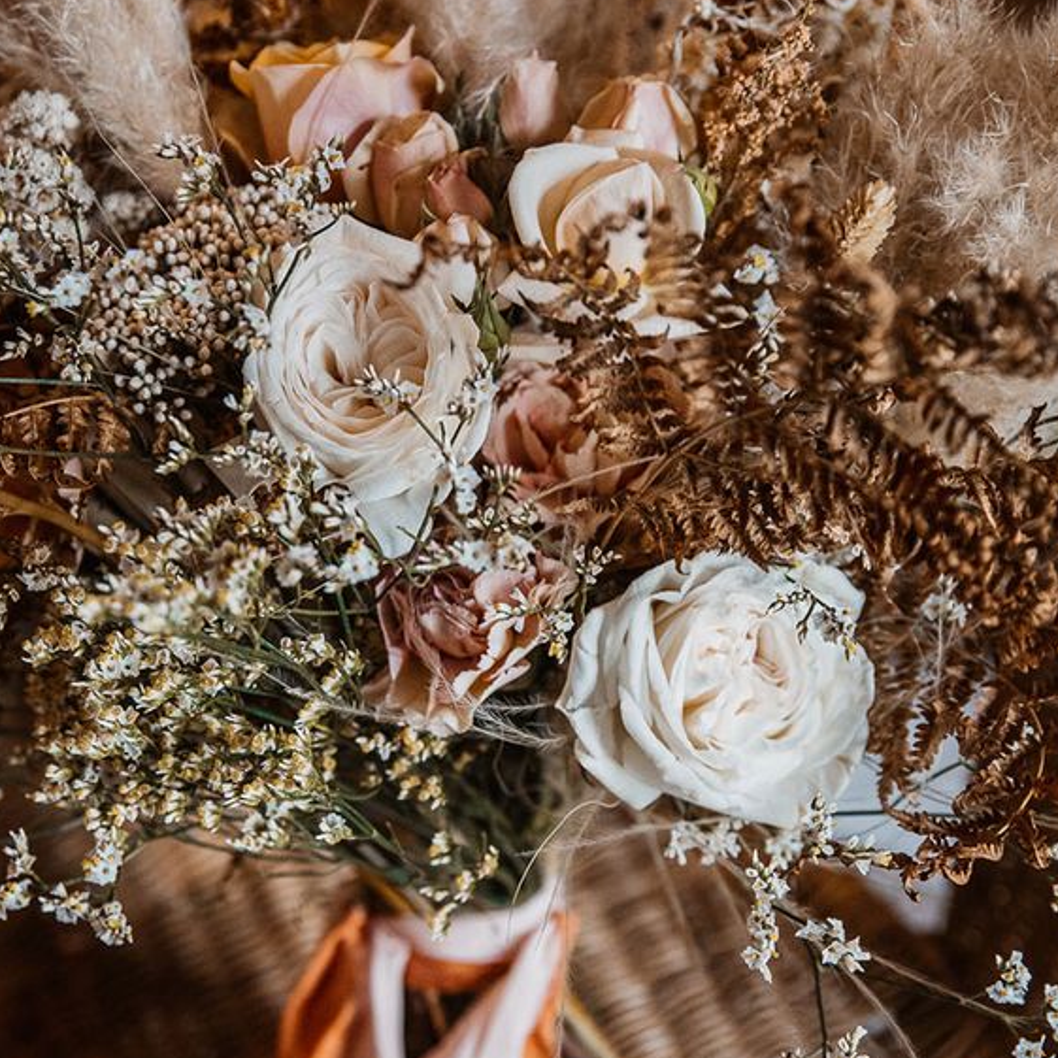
**Can I get the width of the white rose near (387, 338)?
A) 12.8 cm
B) 5.6 cm
C) 8.5 cm
D) 3.7 cm**
B

**How long is the white rose near (387, 338), as best you can tell?
A) 5.1 cm
B) 3.1 cm
C) 8.3 cm
D) 1.9 cm**
C

**What's the spatial distance between the rust orange ribbon near (412, 960) and the peach rose near (332, 91)?
A) 27.2 cm
B) 46.2 cm
C) 16.0 cm**
A

**distance camera the white rose near (387, 338)
A) 11.2 cm
B) 5.4 cm
C) 47.9 cm
D) 23.2 cm**
C

